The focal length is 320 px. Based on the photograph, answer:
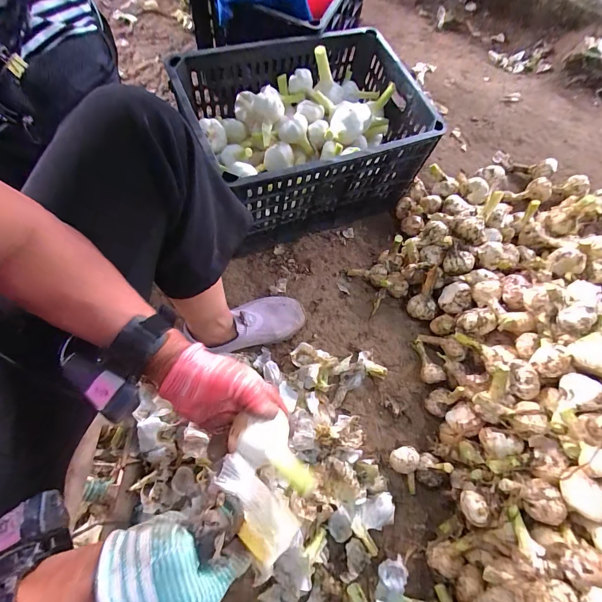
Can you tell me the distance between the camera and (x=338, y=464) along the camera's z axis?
52.4cm

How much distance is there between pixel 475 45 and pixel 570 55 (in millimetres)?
252

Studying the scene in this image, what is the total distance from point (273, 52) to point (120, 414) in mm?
661

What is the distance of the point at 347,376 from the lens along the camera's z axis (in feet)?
1.967

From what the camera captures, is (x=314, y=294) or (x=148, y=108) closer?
(x=148, y=108)

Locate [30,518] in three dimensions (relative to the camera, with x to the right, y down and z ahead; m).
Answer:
(-0.195, 0.157, 0.229)

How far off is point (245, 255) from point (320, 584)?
0.586 metres

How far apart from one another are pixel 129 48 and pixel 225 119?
1.548ft

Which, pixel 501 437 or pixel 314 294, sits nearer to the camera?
pixel 501 437

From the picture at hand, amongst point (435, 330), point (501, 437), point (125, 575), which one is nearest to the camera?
point (125, 575)

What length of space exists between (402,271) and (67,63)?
0.670m

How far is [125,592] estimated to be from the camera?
200 mm

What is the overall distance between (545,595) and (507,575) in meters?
0.040

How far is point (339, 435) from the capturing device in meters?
0.535

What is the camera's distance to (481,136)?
850 mm

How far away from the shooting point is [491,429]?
480 mm

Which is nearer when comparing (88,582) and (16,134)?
(88,582)

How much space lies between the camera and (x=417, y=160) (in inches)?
24.38

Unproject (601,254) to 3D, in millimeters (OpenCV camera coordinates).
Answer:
(602, -94, 636)

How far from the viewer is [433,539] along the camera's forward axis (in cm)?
51.6

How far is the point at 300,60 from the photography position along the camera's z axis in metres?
0.606

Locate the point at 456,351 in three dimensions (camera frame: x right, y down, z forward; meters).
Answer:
(0.283, 0.092, 0.580)

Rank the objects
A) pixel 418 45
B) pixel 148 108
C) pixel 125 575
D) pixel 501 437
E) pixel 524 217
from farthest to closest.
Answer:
pixel 418 45 → pixel 524 217 → pixel 501 437 → pixel 148 108 → pixel 125 575
